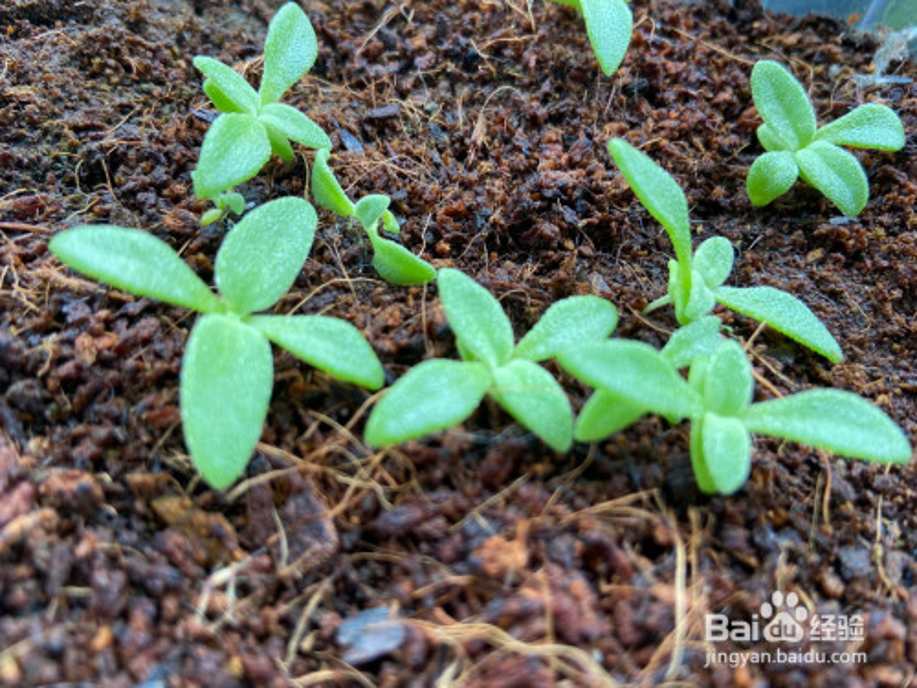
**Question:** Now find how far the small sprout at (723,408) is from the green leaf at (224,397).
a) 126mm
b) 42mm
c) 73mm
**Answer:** b

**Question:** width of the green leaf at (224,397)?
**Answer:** 7mm

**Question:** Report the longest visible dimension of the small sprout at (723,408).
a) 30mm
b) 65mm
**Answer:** a

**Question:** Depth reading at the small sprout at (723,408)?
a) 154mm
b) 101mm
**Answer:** b

